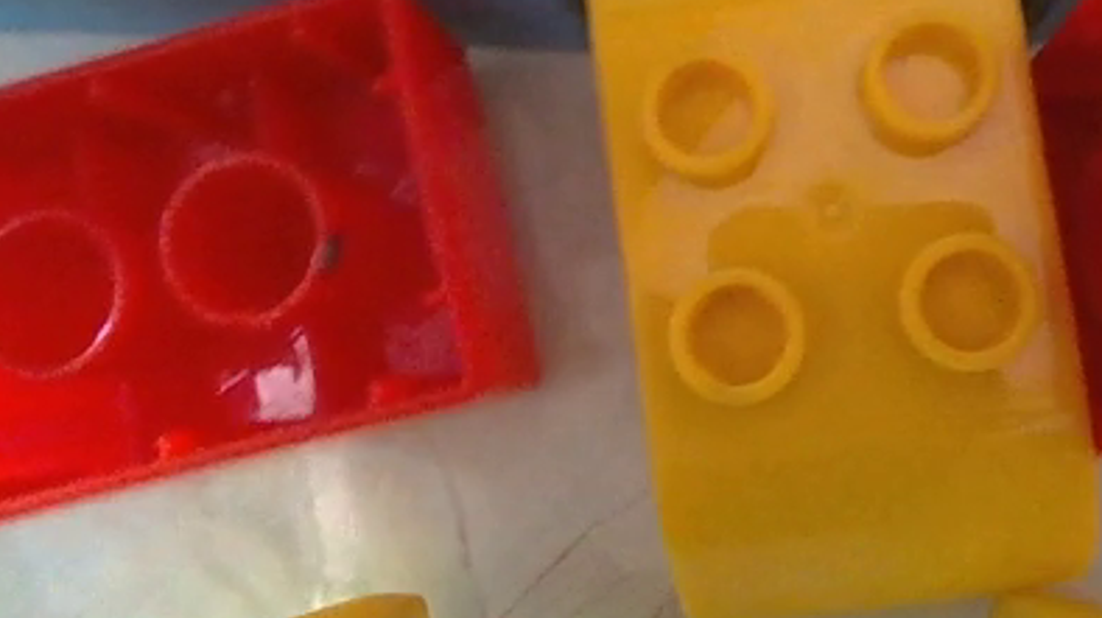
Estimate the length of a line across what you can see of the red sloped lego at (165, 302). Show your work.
Actual size ≈ 3.0 cm
Endpoints: (104, 62), (206, 463)
Apparent size = √((206 − 104)² + (463 − 62)²) = 414 px
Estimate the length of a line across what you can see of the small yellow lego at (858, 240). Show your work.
Actual size ≈ 2.9 cm
Endpoints: (626, 278), (1049, 209)
Apparent size = √((1049 − 626)² + (278 − 209)²) = 429 px
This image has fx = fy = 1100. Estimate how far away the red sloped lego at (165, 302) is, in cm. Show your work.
Distance from the camera = focal length × actual size / apparent size = 1100 × 3.0 / 414 = 8.0 cm
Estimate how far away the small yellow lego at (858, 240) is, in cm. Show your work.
Distance from the camera = focal length × actual size / apparent size = 1100 × 2.9 / 429 = 7.4 cm
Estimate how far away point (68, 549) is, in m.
0.101
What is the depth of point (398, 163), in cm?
8.9
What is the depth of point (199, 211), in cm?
8.1
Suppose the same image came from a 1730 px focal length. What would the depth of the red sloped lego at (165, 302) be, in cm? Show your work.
Distance from the camera = focal length × actual size / apparent size = 1730 × 3.0 / 414 = 12.5 cm
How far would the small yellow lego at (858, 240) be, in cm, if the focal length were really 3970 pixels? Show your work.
Distance from the camera = focal length × actual size / apparent size = 3970 × 2.9 / 429 = 26.8 cm
